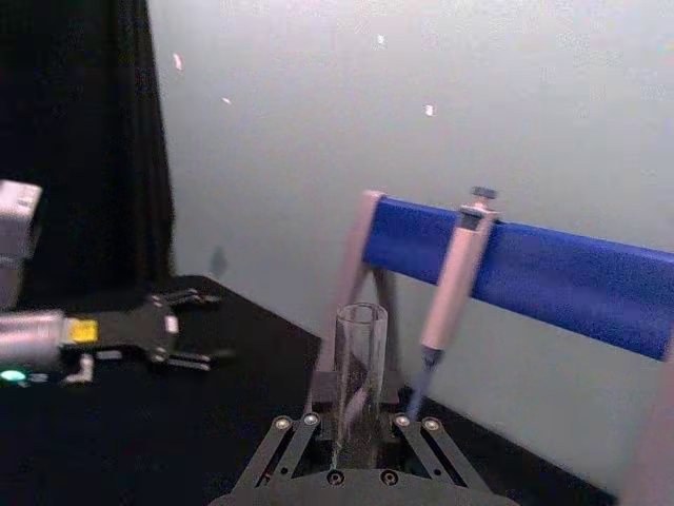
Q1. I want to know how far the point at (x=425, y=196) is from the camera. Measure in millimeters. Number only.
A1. 512

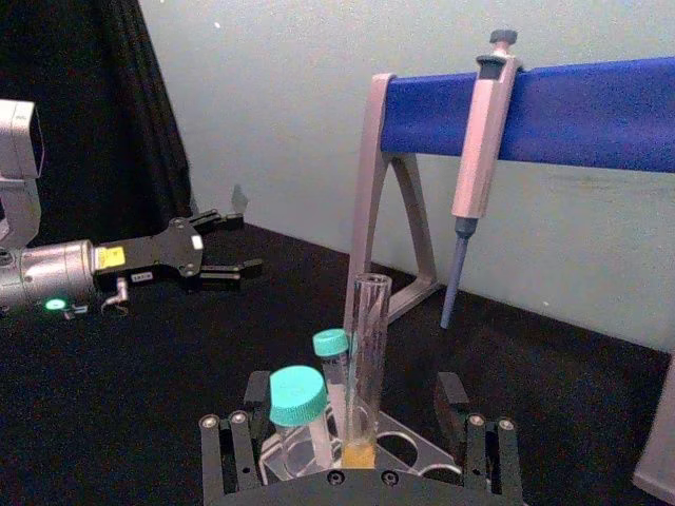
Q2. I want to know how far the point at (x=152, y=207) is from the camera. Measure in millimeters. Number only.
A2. 1020

